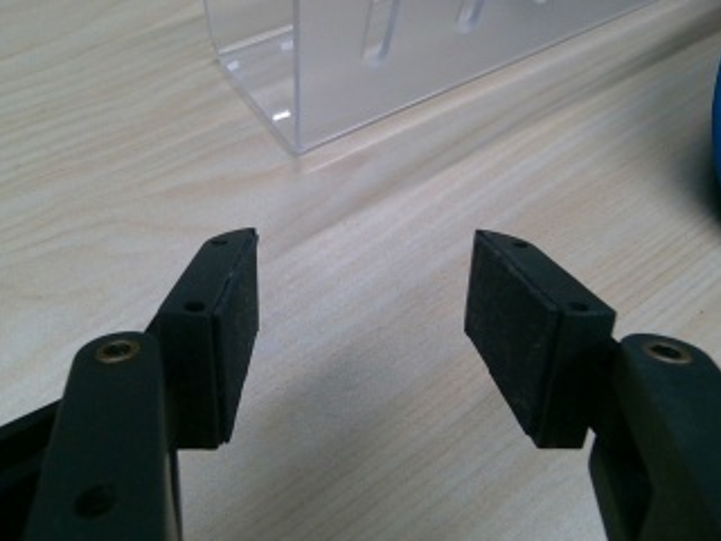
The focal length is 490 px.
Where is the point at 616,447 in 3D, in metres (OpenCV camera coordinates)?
(0.035, 0.025, 0.070)

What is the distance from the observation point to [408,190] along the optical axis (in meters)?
0.17

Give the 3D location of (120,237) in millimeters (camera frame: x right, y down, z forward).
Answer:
(-74, -10, 147)

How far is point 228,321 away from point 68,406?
0.086 ft

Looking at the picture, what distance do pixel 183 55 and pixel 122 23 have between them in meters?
0.04

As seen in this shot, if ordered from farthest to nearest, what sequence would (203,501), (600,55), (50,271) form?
(600,55) > (50,271) > (203,501)

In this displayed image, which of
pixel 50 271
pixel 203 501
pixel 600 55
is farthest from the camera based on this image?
pixel 600 55

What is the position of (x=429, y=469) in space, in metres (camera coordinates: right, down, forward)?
(0.017, 0.049, 0.121)

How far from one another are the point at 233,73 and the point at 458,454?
0.521 ft

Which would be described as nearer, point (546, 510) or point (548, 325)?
point (548, 325)

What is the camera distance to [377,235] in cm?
15.7

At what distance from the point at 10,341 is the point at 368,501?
10.3cm

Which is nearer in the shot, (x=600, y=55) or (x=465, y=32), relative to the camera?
(x=465, y=32)

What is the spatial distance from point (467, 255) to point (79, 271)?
4.62 inches

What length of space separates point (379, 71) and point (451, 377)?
100 mm

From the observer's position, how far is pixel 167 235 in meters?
0.15

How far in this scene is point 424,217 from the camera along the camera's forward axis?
6.39 inches

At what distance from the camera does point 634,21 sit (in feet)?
0.77

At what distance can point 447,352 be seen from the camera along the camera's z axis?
0.14m

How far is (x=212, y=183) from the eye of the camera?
161mm

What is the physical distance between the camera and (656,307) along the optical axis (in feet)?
0.50

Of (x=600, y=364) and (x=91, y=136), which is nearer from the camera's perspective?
(x=600, y=364)

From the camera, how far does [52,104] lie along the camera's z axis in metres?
0.17
